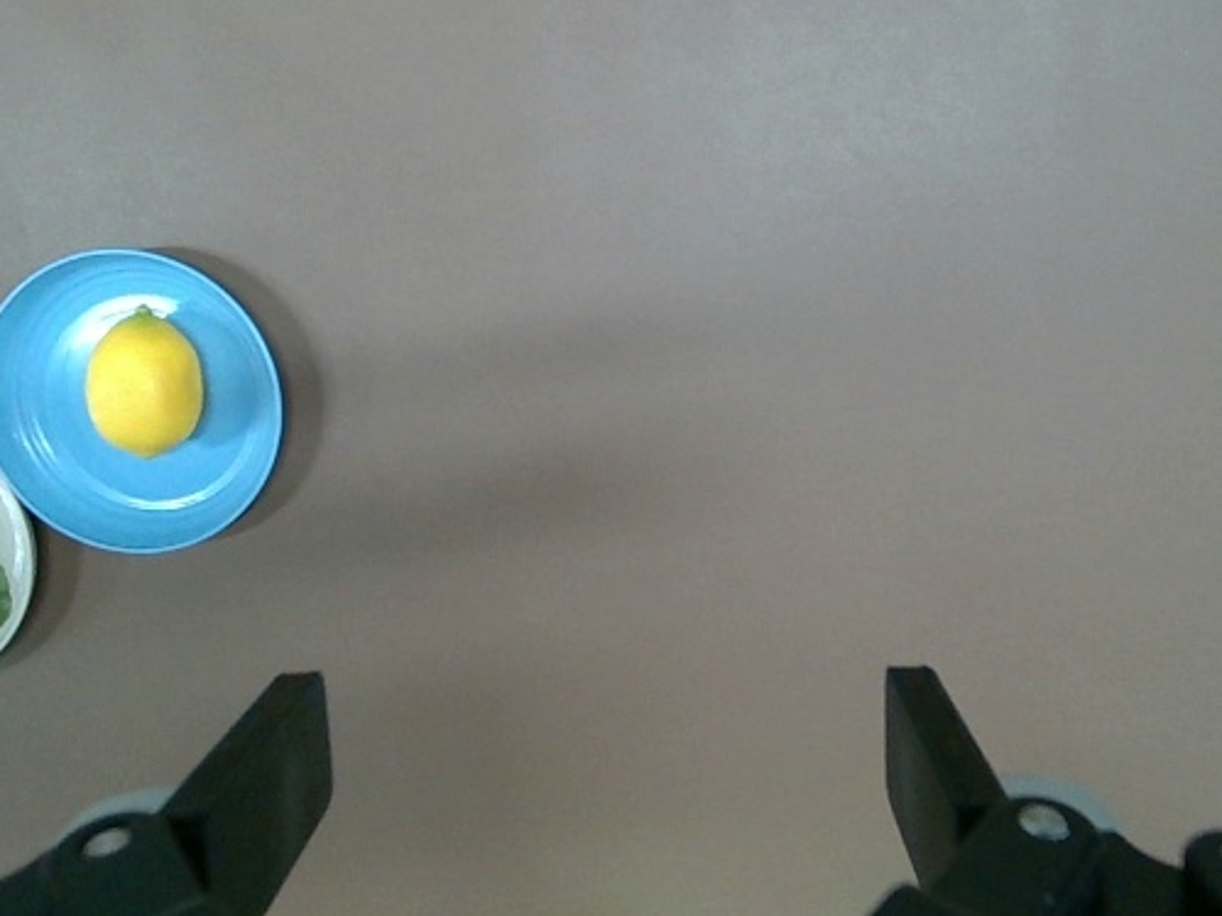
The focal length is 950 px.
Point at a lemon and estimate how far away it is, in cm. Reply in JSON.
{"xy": [143, 383], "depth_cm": 55.8}
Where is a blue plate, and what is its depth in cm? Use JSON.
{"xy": [228, 461], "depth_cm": 61.8}
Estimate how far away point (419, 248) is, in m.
0.607
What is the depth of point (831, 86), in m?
0.586
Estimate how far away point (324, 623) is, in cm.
64.4
